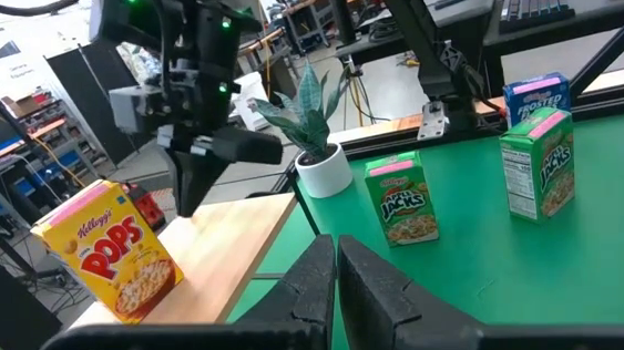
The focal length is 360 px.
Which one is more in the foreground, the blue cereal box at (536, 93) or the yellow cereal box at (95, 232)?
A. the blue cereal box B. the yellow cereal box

B

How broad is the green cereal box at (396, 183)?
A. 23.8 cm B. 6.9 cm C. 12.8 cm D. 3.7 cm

B

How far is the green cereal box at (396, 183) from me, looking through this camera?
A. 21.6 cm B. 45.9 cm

B

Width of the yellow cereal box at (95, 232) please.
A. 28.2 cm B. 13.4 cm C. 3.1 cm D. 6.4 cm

D

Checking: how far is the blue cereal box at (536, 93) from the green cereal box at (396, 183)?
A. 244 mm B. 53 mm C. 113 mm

A

